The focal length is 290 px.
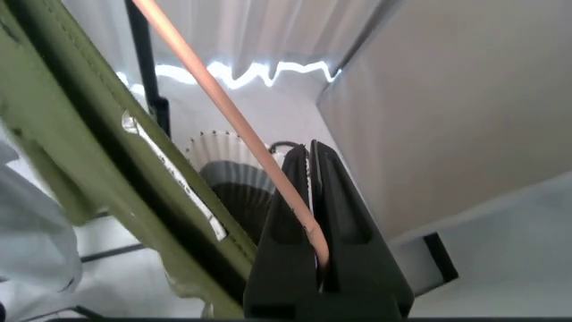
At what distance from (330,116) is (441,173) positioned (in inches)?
25.77

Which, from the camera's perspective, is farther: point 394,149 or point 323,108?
point 323,108

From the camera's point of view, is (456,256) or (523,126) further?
(456,256)

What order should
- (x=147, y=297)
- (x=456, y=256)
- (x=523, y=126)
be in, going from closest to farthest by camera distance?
(x=523, y=126) < (x=147, y=297) < (x=456, y=256)

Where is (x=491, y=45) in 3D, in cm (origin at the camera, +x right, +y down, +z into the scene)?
(60.1, -33.6, 83.6)

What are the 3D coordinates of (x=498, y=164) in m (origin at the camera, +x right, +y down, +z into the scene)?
(0.652, 0.012, 0.877)

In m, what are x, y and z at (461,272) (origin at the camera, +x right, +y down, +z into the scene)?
(0.725, 0.461, 1.178)

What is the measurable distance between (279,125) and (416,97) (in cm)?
65.9

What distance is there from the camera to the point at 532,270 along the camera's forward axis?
3.119ft

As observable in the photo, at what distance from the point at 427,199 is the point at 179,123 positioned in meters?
1.098

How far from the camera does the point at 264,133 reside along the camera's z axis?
56.28 inches

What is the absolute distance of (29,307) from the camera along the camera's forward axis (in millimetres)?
869

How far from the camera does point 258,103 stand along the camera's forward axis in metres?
1.481

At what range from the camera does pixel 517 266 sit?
0.990m

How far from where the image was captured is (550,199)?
2.893 ft

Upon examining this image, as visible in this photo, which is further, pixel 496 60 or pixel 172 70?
pixel 172 70

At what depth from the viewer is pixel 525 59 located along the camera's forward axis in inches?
30.33

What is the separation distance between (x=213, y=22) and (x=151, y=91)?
2.823ft

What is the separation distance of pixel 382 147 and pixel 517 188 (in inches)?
20.24

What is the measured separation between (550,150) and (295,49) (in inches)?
44.43

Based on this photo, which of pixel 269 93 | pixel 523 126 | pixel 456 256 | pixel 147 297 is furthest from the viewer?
pixel 269 93

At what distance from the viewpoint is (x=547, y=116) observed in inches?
29.65

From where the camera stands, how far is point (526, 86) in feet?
2.557
